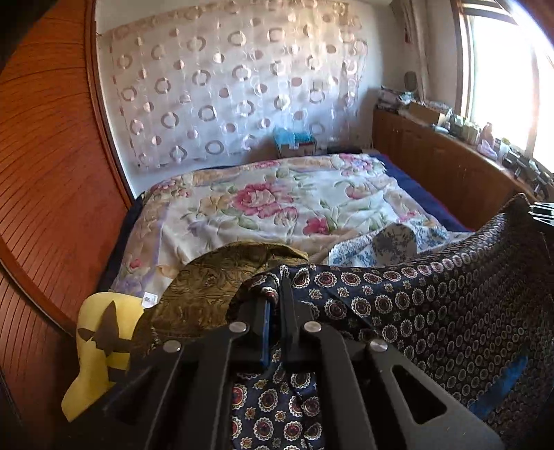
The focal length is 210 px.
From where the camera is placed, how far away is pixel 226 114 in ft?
4.856

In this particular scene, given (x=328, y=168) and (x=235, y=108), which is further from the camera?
(x=235, y=108)

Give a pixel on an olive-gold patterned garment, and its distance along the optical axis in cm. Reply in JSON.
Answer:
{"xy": [215, 277], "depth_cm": 19.2}

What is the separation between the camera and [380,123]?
5.456 feet

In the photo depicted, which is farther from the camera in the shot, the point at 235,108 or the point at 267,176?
the point at 235,108

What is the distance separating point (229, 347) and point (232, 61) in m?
1.773

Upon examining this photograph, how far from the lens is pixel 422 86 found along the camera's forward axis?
3.927ft

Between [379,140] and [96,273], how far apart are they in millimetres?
2289

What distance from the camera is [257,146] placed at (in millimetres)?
1711

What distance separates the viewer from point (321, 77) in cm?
140.2

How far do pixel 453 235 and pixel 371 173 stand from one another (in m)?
0.611

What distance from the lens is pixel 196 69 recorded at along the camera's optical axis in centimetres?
118.5

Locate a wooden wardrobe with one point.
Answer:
(45, 173)

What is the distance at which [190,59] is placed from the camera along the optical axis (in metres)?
1.115

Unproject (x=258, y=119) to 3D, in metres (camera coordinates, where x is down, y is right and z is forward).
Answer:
(-0.900, -0.139, 1.574)

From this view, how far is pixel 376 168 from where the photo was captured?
1075 mm

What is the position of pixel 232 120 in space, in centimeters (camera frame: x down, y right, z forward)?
(-88.2, -34.3, 152.6)

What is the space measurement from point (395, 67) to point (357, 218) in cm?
191.7

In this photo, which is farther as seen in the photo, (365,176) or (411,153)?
(411,153)

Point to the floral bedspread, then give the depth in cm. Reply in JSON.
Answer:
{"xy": [277, 201], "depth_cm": 87.9}
